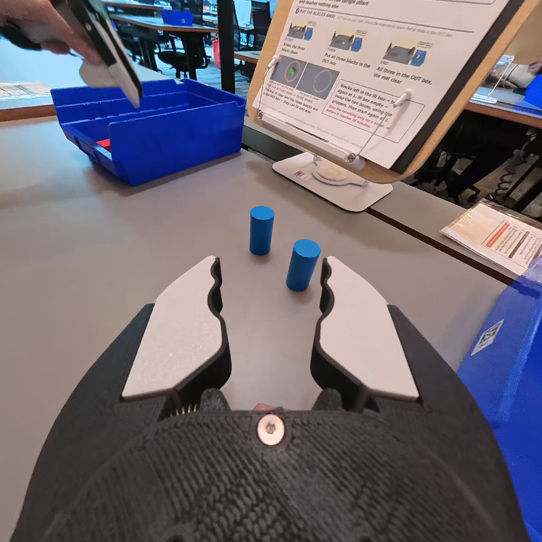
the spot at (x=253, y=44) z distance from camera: 379.6 centimeters.
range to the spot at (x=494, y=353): 17.8 centimeters.
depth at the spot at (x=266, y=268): 30.3 centimeters.
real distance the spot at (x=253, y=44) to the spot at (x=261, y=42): 21.4 centimeters.
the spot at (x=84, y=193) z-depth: 37.6 centimeters.
